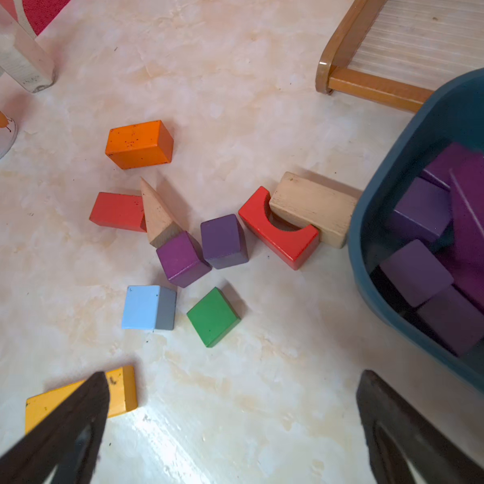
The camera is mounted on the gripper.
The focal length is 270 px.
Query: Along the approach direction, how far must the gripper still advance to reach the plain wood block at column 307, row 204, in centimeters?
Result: Approx. 12.5 cm.
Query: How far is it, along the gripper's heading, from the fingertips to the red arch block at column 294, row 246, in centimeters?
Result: Approx. 10.6 cm.
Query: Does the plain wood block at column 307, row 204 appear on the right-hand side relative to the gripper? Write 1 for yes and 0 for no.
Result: 1
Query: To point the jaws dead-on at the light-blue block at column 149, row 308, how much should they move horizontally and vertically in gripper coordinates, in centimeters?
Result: Left by 6.2 cm and down by 5.0 cm.
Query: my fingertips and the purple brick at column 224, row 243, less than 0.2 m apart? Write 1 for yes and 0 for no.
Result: 1
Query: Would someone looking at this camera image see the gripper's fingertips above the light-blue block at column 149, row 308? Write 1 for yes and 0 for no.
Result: 0.
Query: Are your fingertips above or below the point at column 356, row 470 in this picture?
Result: Above.
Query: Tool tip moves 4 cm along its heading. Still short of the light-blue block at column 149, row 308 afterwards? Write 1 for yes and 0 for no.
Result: 1
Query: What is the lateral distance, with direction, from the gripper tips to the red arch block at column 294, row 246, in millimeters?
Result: Right by 44 mm.
